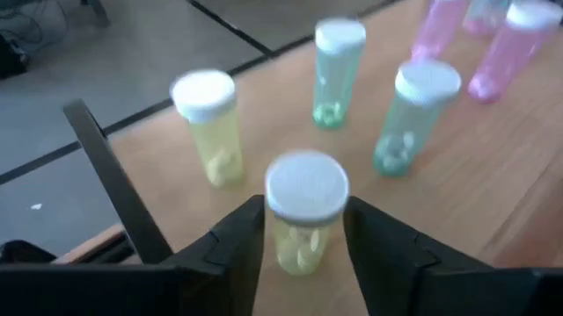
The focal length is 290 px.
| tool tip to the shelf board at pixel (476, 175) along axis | 5.8 cm |
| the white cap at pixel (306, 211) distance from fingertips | 2.4 cm |
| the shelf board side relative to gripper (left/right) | right |
